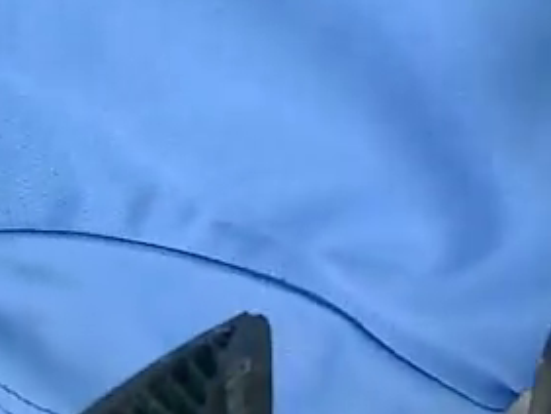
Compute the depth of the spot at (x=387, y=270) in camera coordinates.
It's 19.7 cm away.
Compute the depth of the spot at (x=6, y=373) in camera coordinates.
It's 22.3 cm away.
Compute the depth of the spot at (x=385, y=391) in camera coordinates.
It's 21.5 cm away.
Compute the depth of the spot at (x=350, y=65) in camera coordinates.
It's 18.1 cm away.
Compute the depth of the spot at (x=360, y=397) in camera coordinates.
It's 21.7 cm away.
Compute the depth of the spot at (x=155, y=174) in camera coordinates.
It's 19.6 cm away.
